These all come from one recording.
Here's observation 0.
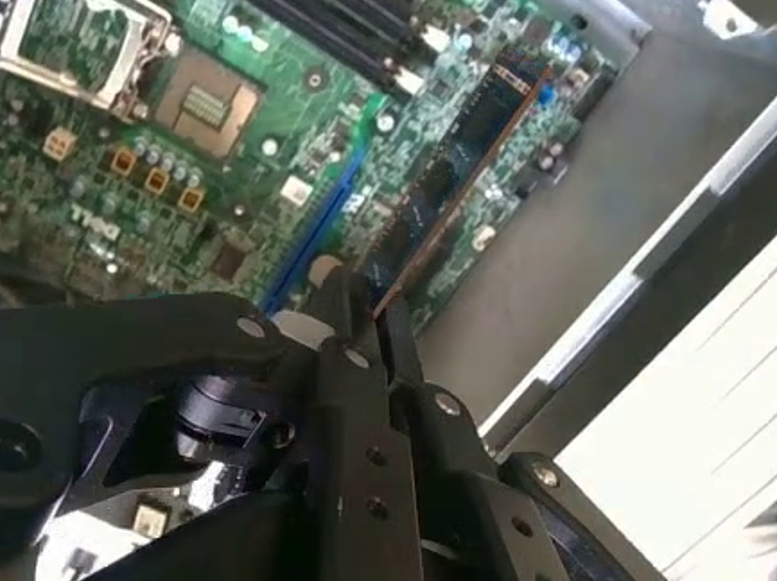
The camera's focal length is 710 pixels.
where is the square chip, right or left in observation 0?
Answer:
Left.
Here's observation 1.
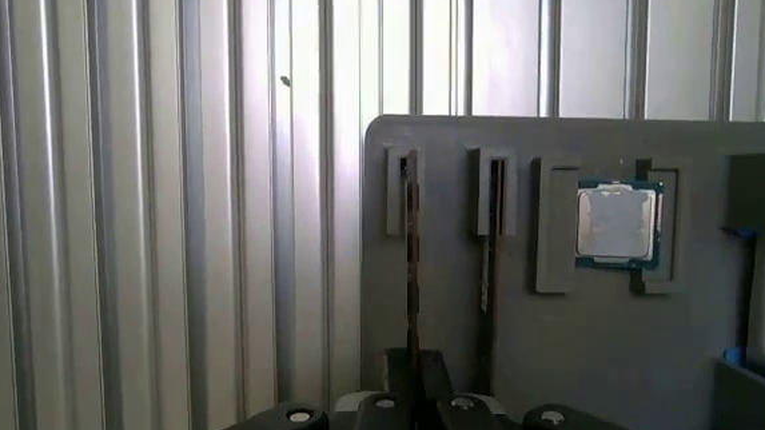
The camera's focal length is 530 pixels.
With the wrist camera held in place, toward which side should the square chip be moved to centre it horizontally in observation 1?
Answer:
Left.
